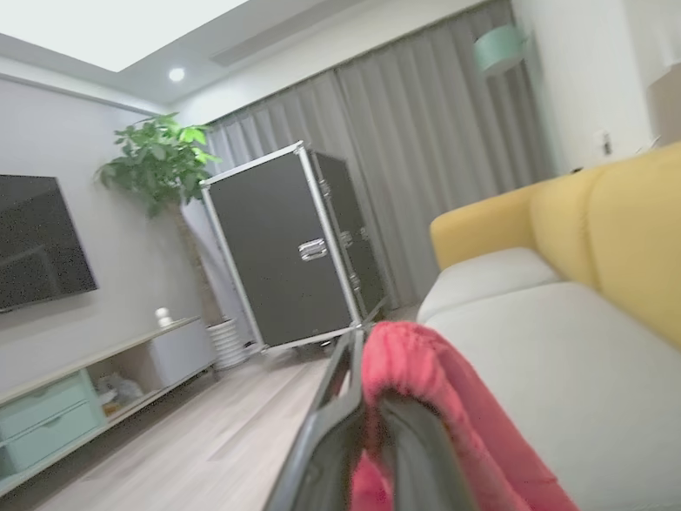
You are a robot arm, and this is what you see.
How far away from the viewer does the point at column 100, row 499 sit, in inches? I'd estimate 65.3 in.
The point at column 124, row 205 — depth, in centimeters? Its depth is about 324.0 cm.
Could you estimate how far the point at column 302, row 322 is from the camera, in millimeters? Estimated at 2728 mm.
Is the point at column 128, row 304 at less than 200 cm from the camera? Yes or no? No.
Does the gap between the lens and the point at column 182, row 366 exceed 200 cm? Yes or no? Yes.
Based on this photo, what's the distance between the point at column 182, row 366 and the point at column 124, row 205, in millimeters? approx 1289 mm
